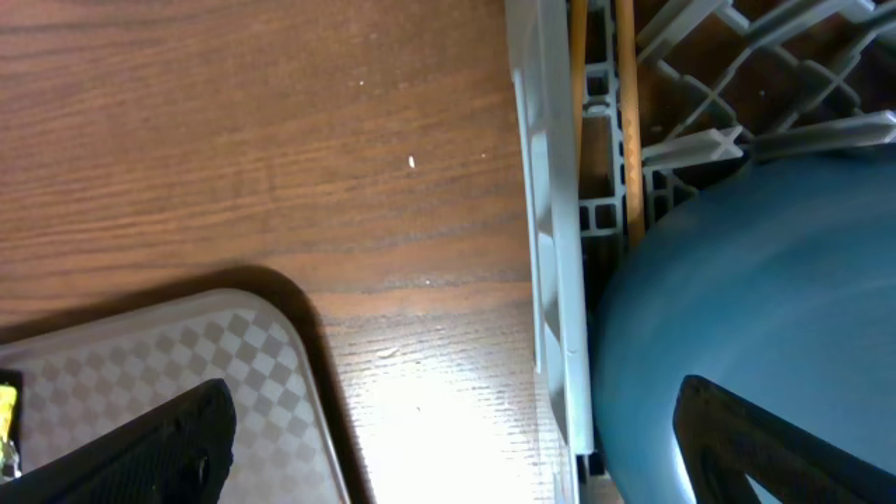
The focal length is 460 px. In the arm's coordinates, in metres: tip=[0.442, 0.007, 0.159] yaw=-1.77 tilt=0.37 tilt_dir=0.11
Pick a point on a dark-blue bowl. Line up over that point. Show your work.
Dark-blue bowl: pixel (758, 280)
Where the gripper would land: (480, 288)
Offset right in the image ≈ 0.096 m
Offset up in the image ≈ 0.021 m
Image right, in the arm's axes = (cos(yaw), sin(yaw)) = (cos(-1.77), sin(-1.77)) = (-0.198, -0.980)
Image up, in the arm's axes = (-sin(yaw), cos(yaw)) = (0.980, -0.198)
Move = offset right · image right + offset up · image up = 0.096 · (-0.198, -0.980) + 0.021 · (0.980, -0.198) = (0.002, -0.098) m
Goal = tip + move = (0.442, 0.007) + (0.002, -0.098) = (0.444, -0.091) m
Length of the move = √(0.002² + (-0.098)²) = 0.098 m
Lined up before moving (within 0.02 m)? 0.098 ≥ 0.02, so no
